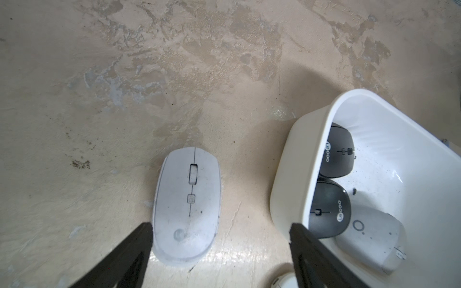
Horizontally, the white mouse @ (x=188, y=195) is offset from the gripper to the left.
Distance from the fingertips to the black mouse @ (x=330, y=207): 0.133 m.
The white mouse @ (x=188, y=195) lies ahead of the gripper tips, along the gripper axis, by 0.036 m.
